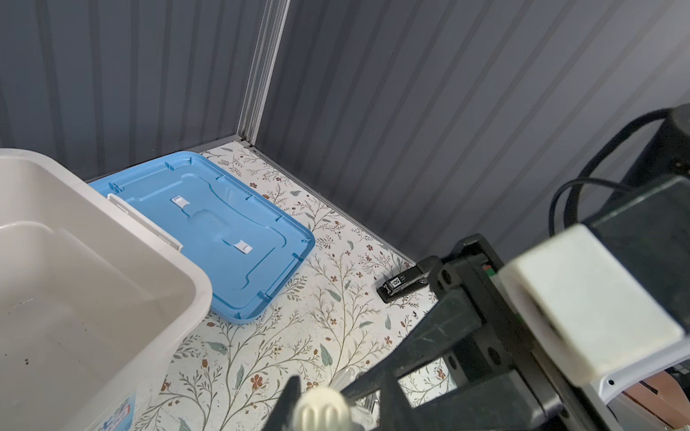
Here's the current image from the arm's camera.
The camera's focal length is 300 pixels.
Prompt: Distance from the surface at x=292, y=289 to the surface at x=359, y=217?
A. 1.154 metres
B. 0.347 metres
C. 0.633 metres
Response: B

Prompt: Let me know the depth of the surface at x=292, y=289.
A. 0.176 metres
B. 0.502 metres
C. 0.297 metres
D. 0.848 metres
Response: B

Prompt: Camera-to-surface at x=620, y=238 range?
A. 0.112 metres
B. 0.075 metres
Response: B

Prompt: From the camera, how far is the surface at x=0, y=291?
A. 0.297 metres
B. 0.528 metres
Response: A

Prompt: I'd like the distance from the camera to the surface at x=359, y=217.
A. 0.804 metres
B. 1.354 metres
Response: A

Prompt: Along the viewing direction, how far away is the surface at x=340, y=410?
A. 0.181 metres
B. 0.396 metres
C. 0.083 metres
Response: C

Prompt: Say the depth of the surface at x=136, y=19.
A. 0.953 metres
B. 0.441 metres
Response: B

